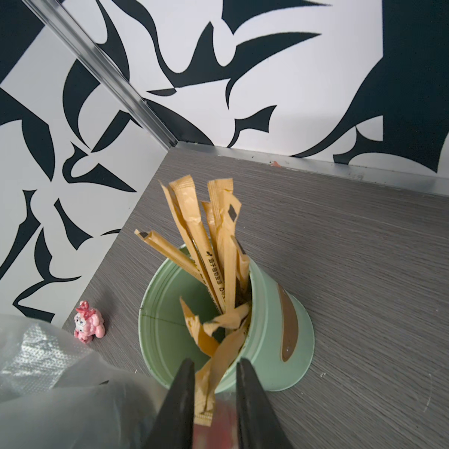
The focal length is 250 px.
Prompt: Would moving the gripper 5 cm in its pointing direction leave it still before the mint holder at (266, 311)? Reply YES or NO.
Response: YES

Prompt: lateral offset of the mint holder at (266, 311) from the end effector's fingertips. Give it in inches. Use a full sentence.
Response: The left/right displacement of the mint holder at (266, 311) relative to the tool tip is 1.2 in right.

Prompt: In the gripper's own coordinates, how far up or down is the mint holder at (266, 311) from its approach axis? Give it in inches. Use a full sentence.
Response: For the arm to point straight at the mint holder at (266, 311), its up/down shift in the gripper frame is 1.5 in down.

